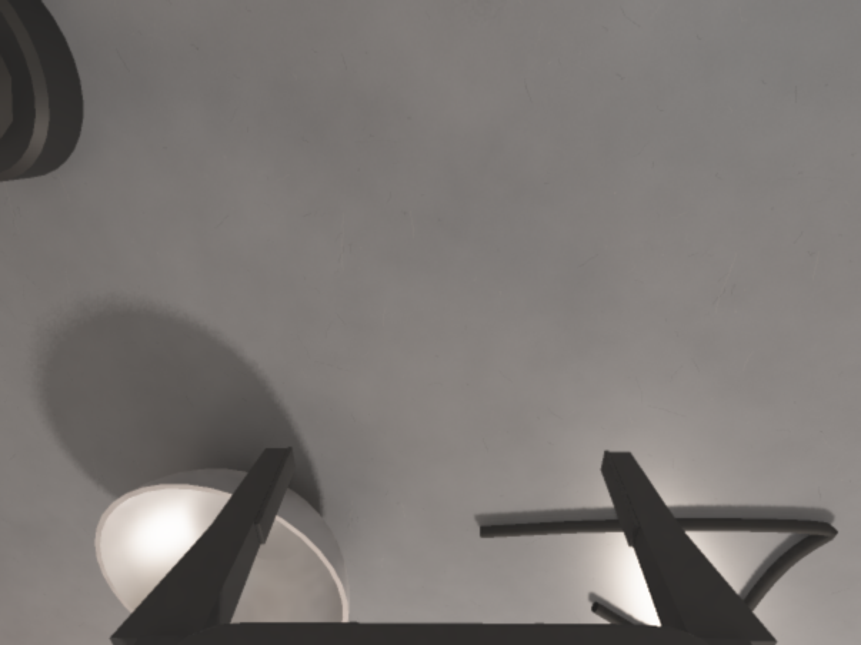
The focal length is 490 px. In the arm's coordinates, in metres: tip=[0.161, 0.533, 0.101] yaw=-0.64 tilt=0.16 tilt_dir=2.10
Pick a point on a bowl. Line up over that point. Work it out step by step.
Bowl: at (180, 518)
Spot straight below the gripper: (477, 340)
Offset right in the image ≈ -0.179 m
Offset up in the image ≈ -0.133 m
Image right, in the arm's axes = (cos(yaw), sin(yaw)) = (cos(-0.64), sin(-0.64)) = (0.802, -0.597)
Image up, in the arm's axes = (-sin(yaw), cos(yaw)) = (0.597, 0.802)
Move = offset right * image right + offset up * image up = -0.179 * (0.802, -0.597) + (-0.133) * (0.597, 0.802) = (-0.223, 0.000) m
Goal = tip + move = (0.161, 0.533) + (-0.223, 0.000) = (-0.062, 0.533) m
Length of the move = sqrt((-0.223)^2 + 0.000^2) = 0.223 m
Lined up before the move (within 0.02 m)? 0.223 >= 0.02, so no
